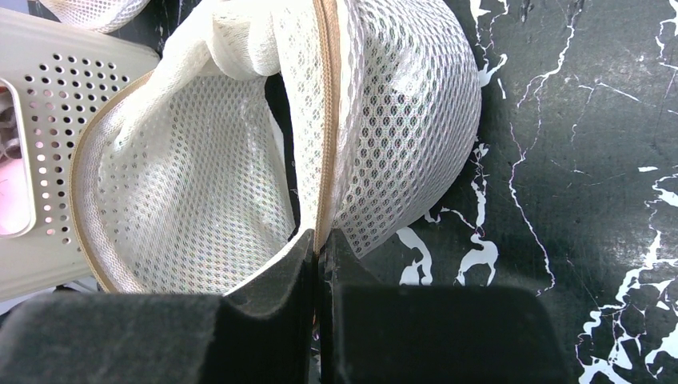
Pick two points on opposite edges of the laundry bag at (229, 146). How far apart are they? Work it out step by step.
True span ≈ 19.8 cm
Edges: (76, 146), (471, 146)
Span in pixels = 471 - 76 = 395 px
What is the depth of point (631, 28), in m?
0.150
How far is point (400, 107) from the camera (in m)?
0.132
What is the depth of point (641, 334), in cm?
16.0
